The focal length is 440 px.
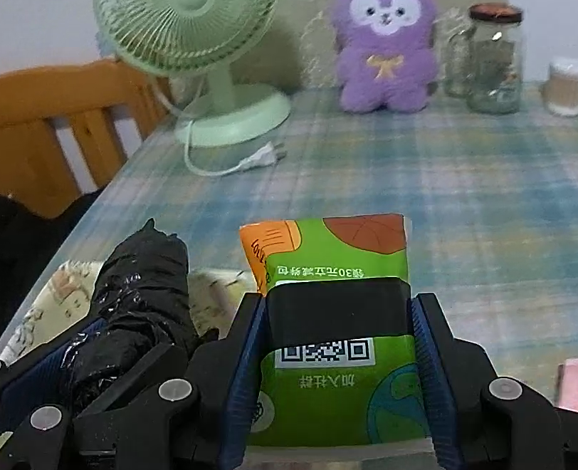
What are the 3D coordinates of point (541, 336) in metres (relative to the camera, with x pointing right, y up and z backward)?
(0.175, -0.076, -0.267)

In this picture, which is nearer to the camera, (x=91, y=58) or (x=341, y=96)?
(x=341, y=96)

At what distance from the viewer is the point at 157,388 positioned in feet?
0.269

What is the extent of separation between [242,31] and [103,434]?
469 mm

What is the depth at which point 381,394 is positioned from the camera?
94mm

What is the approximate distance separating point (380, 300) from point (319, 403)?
0.030 meters

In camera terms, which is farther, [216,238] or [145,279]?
[216,238]

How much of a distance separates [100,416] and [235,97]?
59.7 cm

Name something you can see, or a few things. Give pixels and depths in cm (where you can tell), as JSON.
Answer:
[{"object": "small cup", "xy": [566, 86], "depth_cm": 46.3}, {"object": "plaid-covered table", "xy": [485, 175], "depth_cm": 41.9}, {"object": "glass jar", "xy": [495, 58]}, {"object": "green fan", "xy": [193, 18], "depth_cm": 41.6}, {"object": "purple plush", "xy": [385, 33], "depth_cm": 49.9}, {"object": "black roll", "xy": [136, 303], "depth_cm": 15.3}]

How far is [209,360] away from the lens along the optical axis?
93 millimetres

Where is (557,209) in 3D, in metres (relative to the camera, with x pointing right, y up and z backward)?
(0.251, 0.020, -0.358)

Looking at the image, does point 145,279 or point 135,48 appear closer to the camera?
point 145,279

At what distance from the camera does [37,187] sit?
87.5cm

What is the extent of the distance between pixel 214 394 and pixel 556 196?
406mm

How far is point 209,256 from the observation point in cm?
39.9

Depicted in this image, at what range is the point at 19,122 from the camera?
765 millimetres

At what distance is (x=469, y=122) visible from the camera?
507 mm

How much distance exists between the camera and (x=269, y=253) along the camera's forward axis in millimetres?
120
